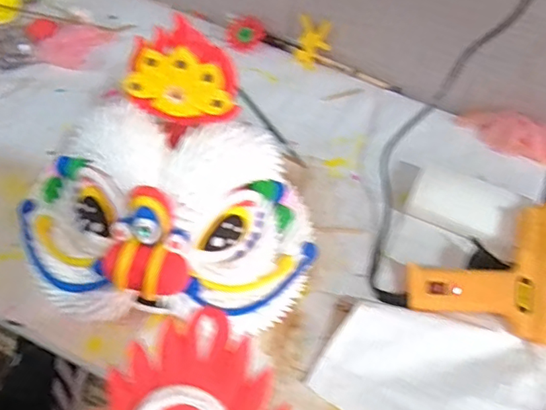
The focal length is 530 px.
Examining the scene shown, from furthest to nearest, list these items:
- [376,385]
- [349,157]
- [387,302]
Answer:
1. [349,157]
2. [387,302]
3. [376,385]

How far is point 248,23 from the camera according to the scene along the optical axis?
0.67 metres

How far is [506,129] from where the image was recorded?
22.38 inches

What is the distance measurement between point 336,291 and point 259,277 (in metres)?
0.09

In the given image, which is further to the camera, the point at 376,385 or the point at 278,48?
the point at 278,48

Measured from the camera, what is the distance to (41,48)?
61.6 centimetres

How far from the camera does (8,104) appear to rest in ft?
1.90

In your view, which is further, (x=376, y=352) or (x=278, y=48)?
(x=278, y=48)

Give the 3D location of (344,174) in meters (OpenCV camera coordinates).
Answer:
(0.074, -0.031, 0.550)

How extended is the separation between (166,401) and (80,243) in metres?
0.21

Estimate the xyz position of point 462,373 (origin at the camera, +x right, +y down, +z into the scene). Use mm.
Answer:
(147, 131, 413)

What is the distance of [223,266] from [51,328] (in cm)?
15.0

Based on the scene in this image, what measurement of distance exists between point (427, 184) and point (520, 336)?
0.505 ft

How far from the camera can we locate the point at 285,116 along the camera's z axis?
23.39 inches

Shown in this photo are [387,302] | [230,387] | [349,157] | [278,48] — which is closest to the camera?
[230,387]

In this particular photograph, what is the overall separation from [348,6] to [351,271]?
315mm

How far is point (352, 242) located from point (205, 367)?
0.31 m

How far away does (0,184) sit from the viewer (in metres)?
0.50

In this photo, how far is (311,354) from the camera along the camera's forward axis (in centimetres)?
42.3

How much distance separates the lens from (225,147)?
14.46 inches

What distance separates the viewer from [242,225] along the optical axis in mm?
394

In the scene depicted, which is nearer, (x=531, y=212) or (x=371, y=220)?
(x=531, y=212)

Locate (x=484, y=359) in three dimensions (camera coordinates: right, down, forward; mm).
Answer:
(168, 123, 423)
